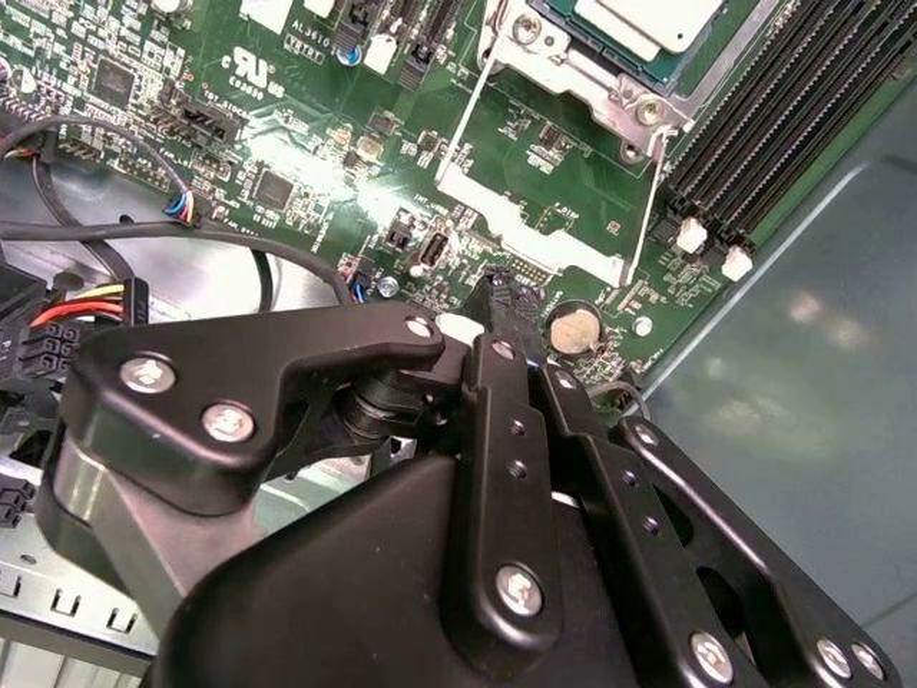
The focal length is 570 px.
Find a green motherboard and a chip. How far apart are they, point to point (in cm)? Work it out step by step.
Green motherboard: pixel (323, 156), depth ~ 19.3 cm
Chip: pixel (112, 85), depth ~ 18.2 cm
Offset in the image plane ~ 6.9 cm
Depth offset = 19.3 - 18.2 = 1.1 cm
Distance = sqrt(offset in the image plane**2 + depth offset**2) = sqrt(6.9**2 + 1.1**2) = 7.0 cm
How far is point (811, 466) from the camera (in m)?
0.153
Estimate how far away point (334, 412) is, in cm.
11.1
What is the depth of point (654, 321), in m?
0.224
